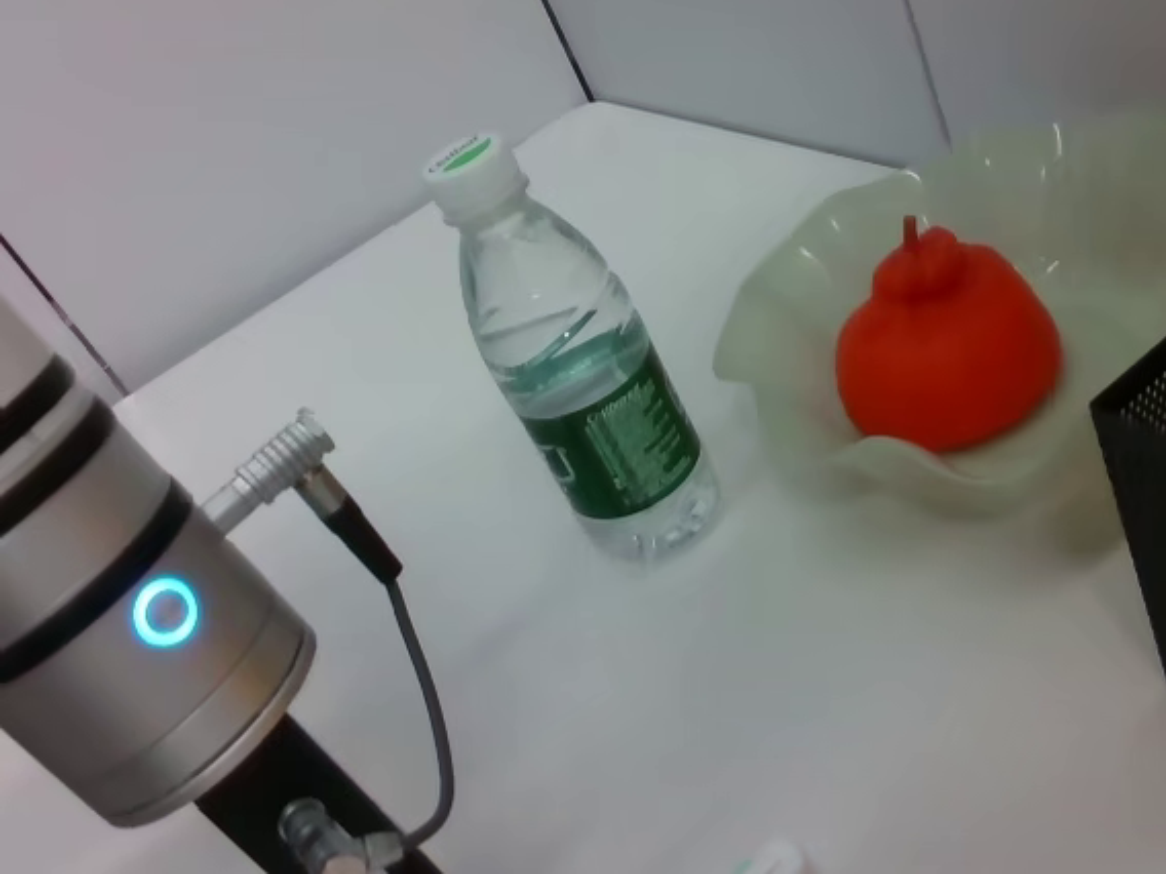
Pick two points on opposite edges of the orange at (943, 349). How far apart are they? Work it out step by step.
Physical size ~ 7.6 cm
Endpoints: (863, 304), (1042, 405)
Size in the image = sqrt((1042 - 863)**2 + (405 - 304)**2) = 206 px
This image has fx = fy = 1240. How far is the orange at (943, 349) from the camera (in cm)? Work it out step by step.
Depth = focal length * physical size / size in the image = 1240 * 7.6 / 206 = 45.7 cm
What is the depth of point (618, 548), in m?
0.493
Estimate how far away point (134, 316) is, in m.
0.849
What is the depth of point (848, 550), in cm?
45.6
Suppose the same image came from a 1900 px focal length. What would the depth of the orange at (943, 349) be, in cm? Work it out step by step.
Depth = focal length * physical size / size in the image = 1900 * 7.6 / 206 = 70.1 cm
